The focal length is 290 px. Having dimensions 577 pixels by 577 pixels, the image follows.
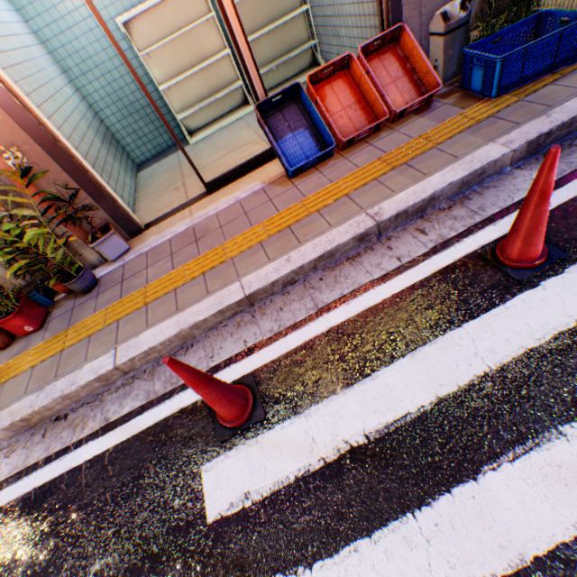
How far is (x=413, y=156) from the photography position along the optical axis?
3.04 meters

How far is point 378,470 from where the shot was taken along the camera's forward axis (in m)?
1.68

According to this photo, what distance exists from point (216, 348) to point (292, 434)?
3.46ft

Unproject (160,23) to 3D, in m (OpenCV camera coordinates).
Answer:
(-2.18, -4.52, 4.93)

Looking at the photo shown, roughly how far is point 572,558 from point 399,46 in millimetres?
4867

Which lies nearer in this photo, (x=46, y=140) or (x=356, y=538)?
(x=356, y=538)

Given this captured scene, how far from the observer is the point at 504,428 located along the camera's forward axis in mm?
1596

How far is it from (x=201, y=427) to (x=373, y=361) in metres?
1.41

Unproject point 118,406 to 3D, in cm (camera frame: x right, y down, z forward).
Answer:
(-154, 107, 262)

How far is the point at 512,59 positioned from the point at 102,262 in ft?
17.5

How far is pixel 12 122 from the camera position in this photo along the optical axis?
9.75 feet

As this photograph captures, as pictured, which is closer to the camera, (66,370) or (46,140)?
(66,370)

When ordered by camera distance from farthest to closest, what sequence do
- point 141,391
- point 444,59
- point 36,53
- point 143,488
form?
point 36,53 → point 444,59 → point 141,391 → point 143,488

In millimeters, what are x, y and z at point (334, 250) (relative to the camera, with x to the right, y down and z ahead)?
(419, -353, 2658)

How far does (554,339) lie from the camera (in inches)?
69.9

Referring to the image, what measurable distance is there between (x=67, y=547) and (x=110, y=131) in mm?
6462

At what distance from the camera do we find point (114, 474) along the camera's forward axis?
2.23 meters

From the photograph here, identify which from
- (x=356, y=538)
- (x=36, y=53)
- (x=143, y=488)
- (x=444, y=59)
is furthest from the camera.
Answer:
(x=36, y=53)

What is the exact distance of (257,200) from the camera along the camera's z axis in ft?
11.9

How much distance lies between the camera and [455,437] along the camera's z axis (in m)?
1.65

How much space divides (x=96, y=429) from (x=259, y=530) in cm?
176

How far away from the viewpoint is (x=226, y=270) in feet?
9.75

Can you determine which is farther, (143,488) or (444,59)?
(444,59)
